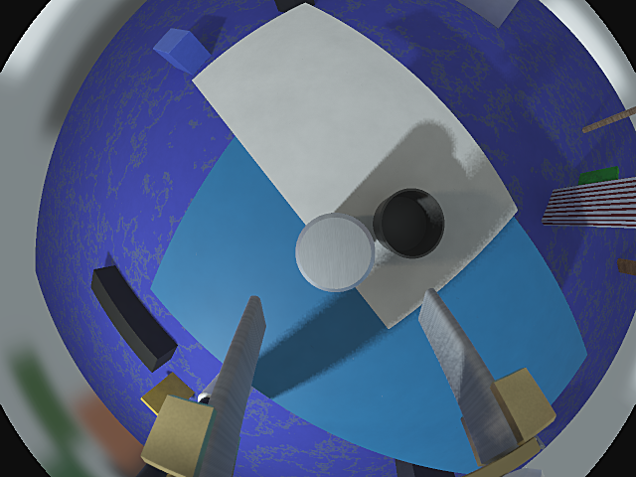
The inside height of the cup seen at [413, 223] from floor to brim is 5.4 cm.
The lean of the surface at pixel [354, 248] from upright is 90°.
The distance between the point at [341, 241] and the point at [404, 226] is 14.6 cm.
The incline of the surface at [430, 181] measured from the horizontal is 0°.
